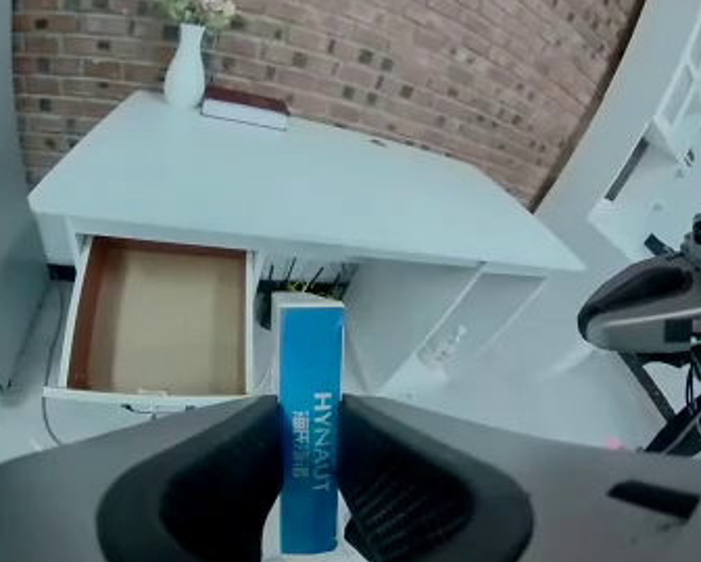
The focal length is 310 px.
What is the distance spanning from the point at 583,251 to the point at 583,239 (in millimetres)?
60

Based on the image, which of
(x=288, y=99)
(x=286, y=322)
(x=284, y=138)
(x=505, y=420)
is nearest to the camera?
(x=286, y=322)

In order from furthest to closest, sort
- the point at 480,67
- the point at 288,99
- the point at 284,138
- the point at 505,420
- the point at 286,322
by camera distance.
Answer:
the point at 505,420
the point at 480,67
the point at 288,99
the point at 284,138
the point at 286,322

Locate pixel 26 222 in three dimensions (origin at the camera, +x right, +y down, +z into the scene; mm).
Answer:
(-1073, -169, 721)

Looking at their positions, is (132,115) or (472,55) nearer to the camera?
(132,115)

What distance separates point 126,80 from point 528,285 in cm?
139.1

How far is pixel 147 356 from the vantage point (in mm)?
531

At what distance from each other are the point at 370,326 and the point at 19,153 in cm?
138.0

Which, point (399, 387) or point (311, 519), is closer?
point (311, 519)

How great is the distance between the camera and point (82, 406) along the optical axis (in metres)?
0.77

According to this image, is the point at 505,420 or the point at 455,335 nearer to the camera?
the point at 455,335

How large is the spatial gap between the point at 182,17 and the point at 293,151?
1.437ft

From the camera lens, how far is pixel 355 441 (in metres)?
0.11

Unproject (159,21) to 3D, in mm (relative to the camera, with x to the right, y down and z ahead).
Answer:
(-500, -696, 588)

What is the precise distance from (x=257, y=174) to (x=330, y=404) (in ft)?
1.76

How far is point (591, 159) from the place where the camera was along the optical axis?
1.30 m

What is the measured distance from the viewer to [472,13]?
83.9cm

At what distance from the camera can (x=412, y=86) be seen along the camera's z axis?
0.98 metres

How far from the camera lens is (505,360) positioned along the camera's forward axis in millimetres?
1669

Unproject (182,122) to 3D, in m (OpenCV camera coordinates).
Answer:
(-0.392, -0.373, 0.622)

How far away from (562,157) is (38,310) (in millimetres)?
2487

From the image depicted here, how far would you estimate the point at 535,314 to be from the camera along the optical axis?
1607 millimetres

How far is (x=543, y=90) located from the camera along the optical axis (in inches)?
45.27
